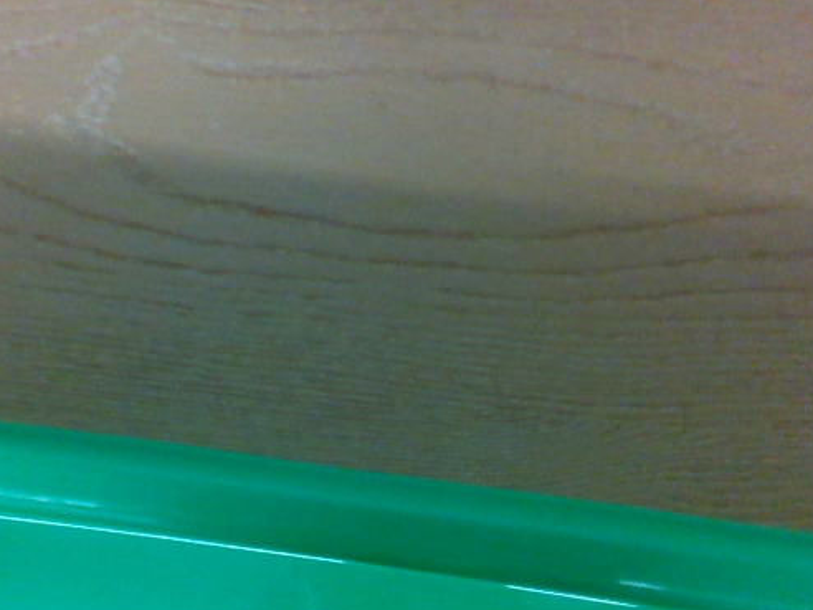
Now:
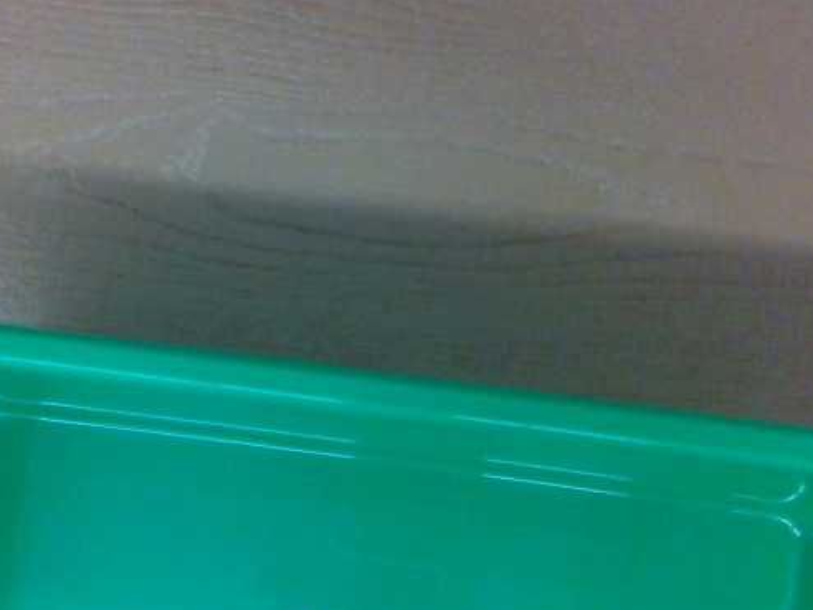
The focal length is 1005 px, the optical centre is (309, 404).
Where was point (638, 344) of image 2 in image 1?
[782, 389]
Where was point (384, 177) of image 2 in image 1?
[388, 131]
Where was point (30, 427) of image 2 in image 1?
out of view
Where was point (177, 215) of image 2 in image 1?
[74, 190]
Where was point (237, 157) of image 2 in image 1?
[163, 102]
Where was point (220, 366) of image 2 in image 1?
[68, 464]
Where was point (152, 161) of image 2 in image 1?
[36, 107]
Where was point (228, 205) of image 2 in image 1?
[151, 175]
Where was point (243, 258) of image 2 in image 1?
[174, 255]
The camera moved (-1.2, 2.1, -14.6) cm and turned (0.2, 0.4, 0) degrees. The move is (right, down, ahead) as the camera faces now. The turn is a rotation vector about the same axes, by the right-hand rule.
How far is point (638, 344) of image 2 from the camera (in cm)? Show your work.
In image 1: (782, 389)
Lens distortion: small
With the camera's turn undone = (782, 389) rotated by (-0.2, -0.4, 0) degrees = (773, 393)
Shift in x = 773 - 638 = 135 px
Pixels from centre = 773 - 309 = 464 px
Depth = (focal length * move right - pixels from centre * move ahead) / shift = (1005 * (-1.2) - 464 * (-14.6)) / 135 = (-1206 - (-6774.4)) / 135 = 5568.4 / 135 = 41.2 cm
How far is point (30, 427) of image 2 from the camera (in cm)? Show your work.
In image 1: out of view, so can't triangulate
Depth: about 43.2 cm
